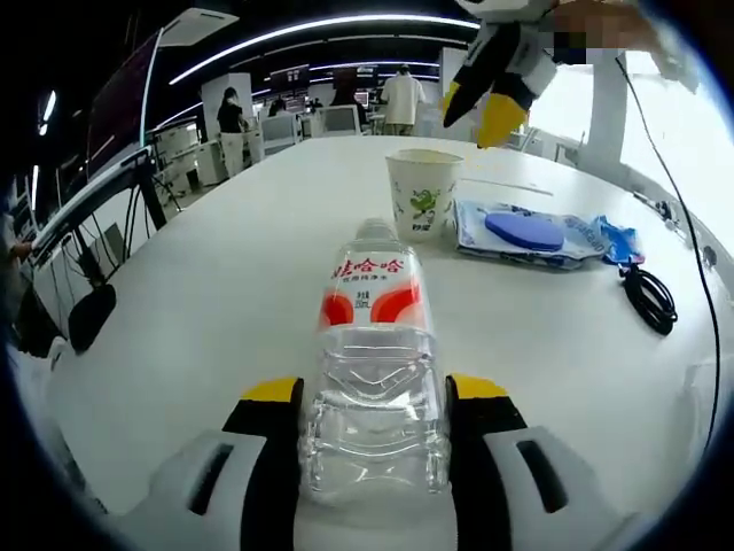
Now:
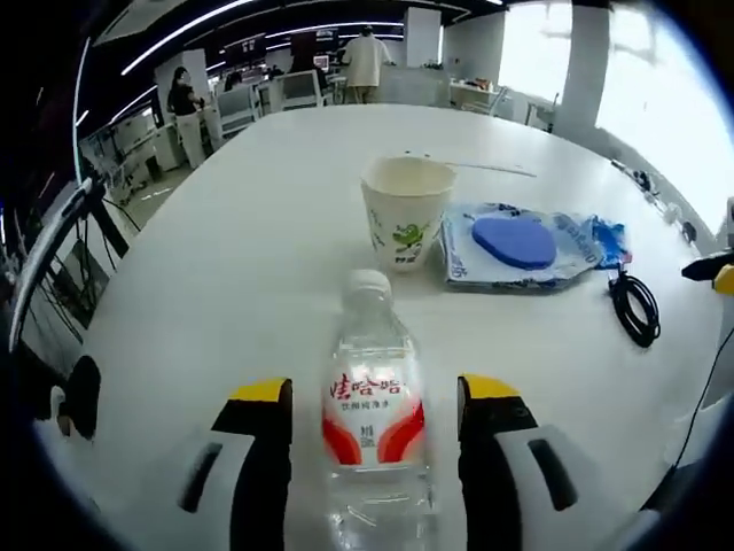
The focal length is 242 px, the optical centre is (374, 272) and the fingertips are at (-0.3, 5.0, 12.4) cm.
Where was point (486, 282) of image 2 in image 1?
[494, 252]
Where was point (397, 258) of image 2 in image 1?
[414, 226]
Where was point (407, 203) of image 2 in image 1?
[422, 169]
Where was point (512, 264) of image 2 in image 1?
[520, 245]
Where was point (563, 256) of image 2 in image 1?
[571, 245]
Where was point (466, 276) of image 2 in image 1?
[474, 245]
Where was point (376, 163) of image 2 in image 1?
[401, 150]
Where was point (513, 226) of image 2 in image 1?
[523, 220]
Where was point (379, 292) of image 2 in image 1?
[393, 230]
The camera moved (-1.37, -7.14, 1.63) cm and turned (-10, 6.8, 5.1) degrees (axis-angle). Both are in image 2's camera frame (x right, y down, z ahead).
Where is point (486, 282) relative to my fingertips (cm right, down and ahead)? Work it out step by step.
Same point in image 1: (494, 252)
Lens distortion: small
Corrected for the turn = (494, 252) rotated by (10, -6.8, -5.1) degrees = (459, 201)
Parallax in y = 201 - 282 = -81 px
Pixels from centre = 201 - 272 = -71 px
Depth = (focal length × move down - pixels from centre × move ahead) / parallax = (242 × (-7.14) - (-71) × 1.63) / (-81) = (-1727.88 - (-115.73)) / (-81) = -1612.15 / (-81) = 19.9 cm
Right of the camera ≈ 10.0 cm
Down from the camera ≈ 0.9 cm
Offset = (right, down, depth) - fingertips = (10.0, 0.9, 19.9) - (-0.3, 5.0, 12.4) = (10.3, -4.1, 7.5) cm
Would closing now pinch that exact spot? no
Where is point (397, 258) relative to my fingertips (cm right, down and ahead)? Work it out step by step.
Same point in image 1: (414, 226)
Lens distortion: small
Corrected for the turn = (414, 226) rotated by (10, -6.8, -5.1) degrees = (380, 179)
Parallax in y = 179 - 258 = -79 px
Pixels from centre = 179 - 272 = -93 px
Depth = (focal length × move down - pixels from centre × move ahead) / parallax = (242 × (-7.14) - (-93) × 1.63) / (-79) = (-1727.88 - (-151.59)) / (-79) = -1576.29 / (-79) = 20.0 cm
Right of the camera = (x - centre x) × depth / focal length = (397 - 374) × 20.0 / 242 = 1.9 cm
Down from the camera = (y - centre y) × depth / focal length = (258 - 272) × 20.0 / 242 = -1.2 cm
Offset = (right, down, depth) - fingertips = (1.9, -1.2, 20.0) - (-0.3, 5.0, 12.4) = (2.2, -6.2, 7.6) cm
Would closing now pinch that exact spot? no
